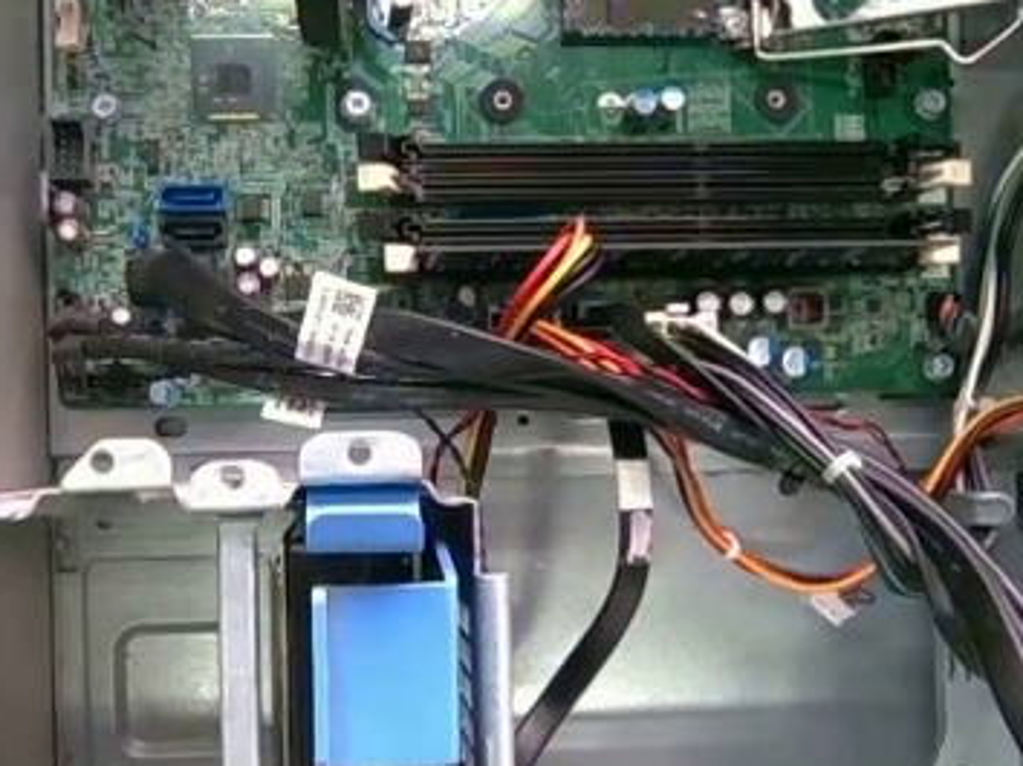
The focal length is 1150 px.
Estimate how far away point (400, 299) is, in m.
0.303
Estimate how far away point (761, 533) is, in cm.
32.5
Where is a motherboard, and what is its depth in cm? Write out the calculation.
Position in the image: (403, 1)
Opposite edges: (50, 67), (949, 67)
Span in the image = 949 - 50 = 899 px
Physical span ~ 24.3 cm
Distance = focal length * physical span / span in the image = 1150 * 24.3 / 899 = 31.1 cm
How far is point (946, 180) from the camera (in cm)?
29.4
